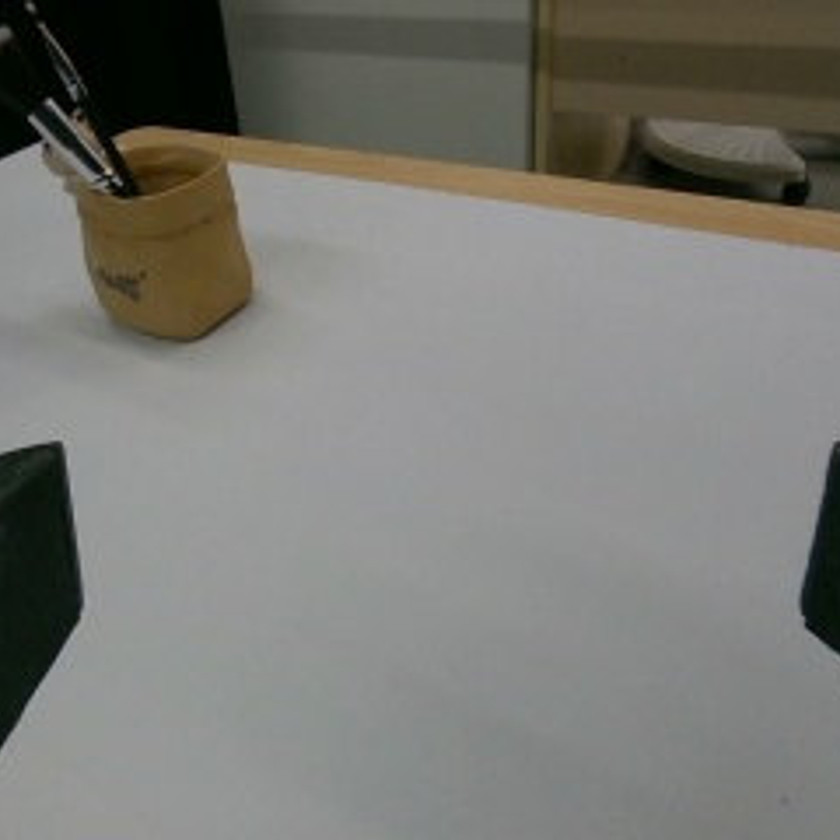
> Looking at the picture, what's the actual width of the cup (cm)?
7.7
